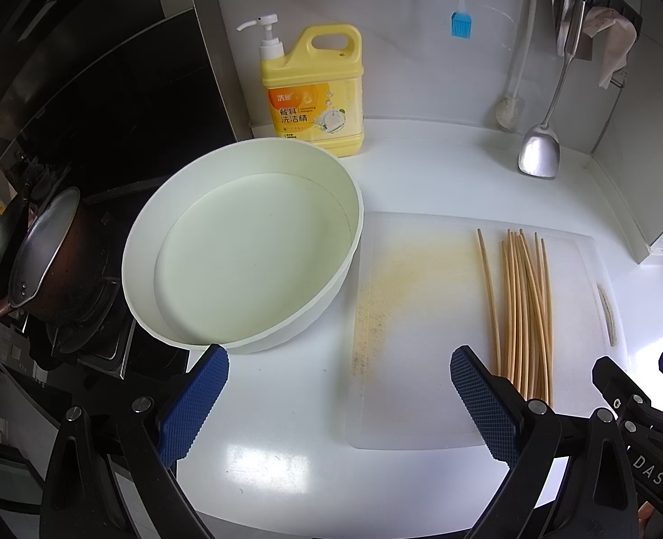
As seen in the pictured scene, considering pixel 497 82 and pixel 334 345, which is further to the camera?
pixel 497 82

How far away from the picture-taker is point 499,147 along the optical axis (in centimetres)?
43.1

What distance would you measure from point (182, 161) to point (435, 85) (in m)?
0.462

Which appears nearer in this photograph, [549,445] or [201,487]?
[549,445]

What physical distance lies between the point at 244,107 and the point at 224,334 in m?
0.383

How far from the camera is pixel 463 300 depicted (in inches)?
10.88

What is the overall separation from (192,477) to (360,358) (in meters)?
0.231

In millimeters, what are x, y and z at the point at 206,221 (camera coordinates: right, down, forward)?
(-173, -65, 353)

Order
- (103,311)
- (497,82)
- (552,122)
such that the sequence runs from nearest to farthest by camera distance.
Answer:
(103,311), (497,82), (552,122)

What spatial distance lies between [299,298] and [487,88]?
459 millimetres

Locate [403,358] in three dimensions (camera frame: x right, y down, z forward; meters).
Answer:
(0.069, 0.087, 0.254)

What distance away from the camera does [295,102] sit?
33.4 centimetres

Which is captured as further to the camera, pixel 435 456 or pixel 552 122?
pixel 552 122

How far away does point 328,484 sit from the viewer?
20.3 cm

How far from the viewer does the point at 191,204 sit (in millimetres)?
372

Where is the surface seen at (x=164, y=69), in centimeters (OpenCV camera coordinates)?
(-24.8, -29.1, 27.2)

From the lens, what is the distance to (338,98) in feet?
1.090

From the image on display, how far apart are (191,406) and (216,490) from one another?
0.773 feet

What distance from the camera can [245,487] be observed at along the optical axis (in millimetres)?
204

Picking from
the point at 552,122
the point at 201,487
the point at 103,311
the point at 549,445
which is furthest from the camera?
the point at 552,122

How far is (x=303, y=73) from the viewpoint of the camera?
29.4 cm

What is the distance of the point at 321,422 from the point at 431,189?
340 millimetres

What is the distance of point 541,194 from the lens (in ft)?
1.206
